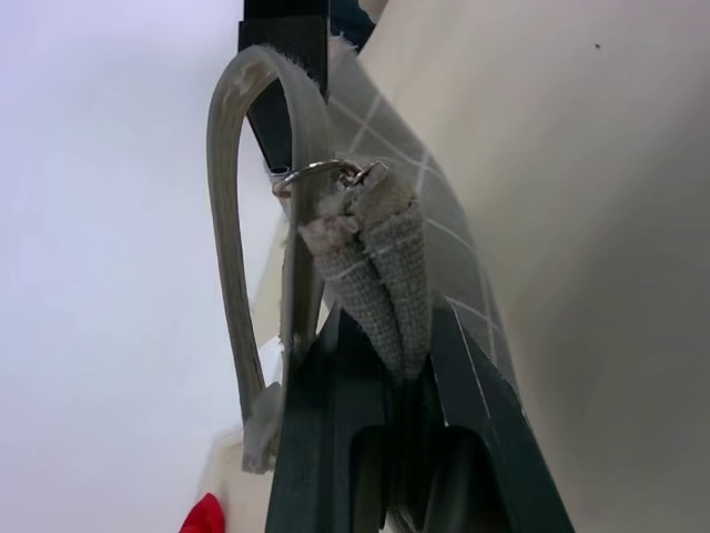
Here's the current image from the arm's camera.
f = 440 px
Input: Please tell me whether the spot at pixel (235, 304) or the spot at pixel (440, 496) is farther from the camera.
Output: The spot at pixel (235, 304)
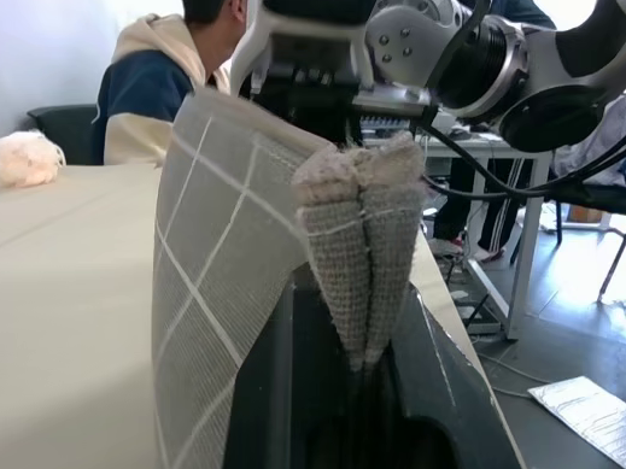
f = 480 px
Input: Please tell me whether the person at (168, 60) or the folded fabric at (358, 256) is farther from the camera.
Output: The person
